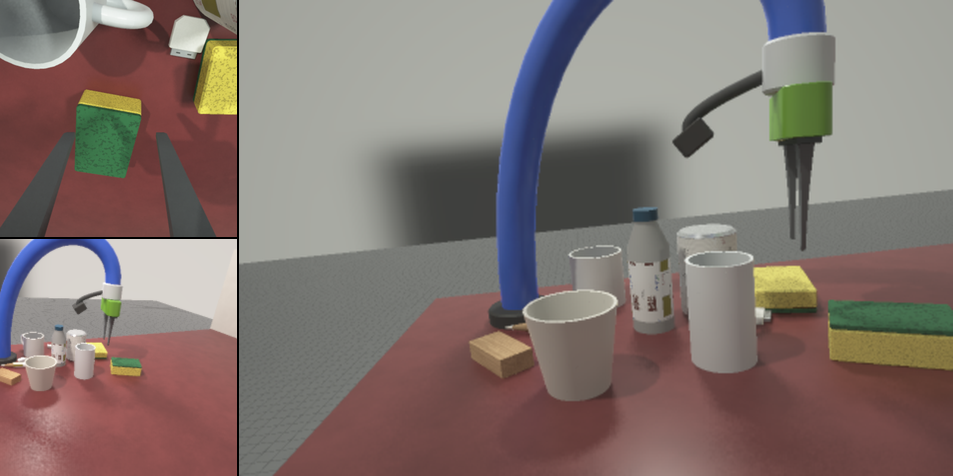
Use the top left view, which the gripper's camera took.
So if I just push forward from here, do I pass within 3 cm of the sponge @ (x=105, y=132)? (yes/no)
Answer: No.
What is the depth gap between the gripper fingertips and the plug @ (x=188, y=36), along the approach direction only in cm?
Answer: ~9.6 cm.
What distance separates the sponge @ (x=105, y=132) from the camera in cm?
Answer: ~22.8 cm.
